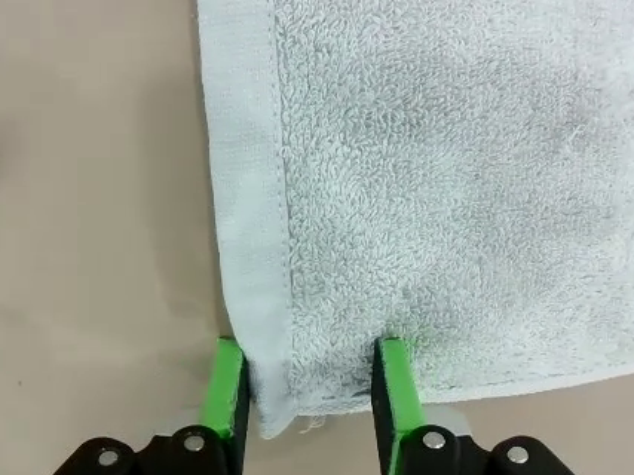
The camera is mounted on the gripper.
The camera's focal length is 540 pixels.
Give me the depth of point [183, 27]. [inches] Roughly is fine. Number only.
Answer:
5
How far away from the viewer does point [235, 361] sit (inches)? Roughly is fine. Number only.
Answer:
5
Calculate the distance from point [116, 269] to point [183, 27]. [inches] Roughly is fine. Number only.
Answer:
3
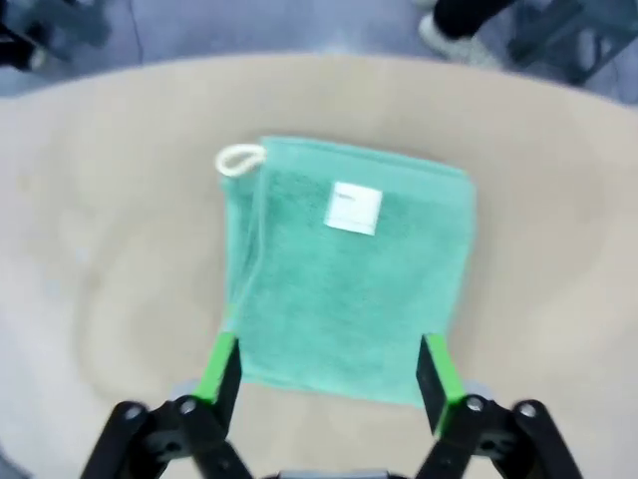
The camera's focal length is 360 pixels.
Give me the depth of point [387, 99]. [inches] Roughly is fine. Number only.
Answer:
10
How far away from the viewer does point [337, 217] sit (inches)? Roughly is fine. Number only.
Answer:
10
Calculate the distance from point [163, 284] to point [575, 425]. [inches] Roughly is fine. Number only.
Answer:
17
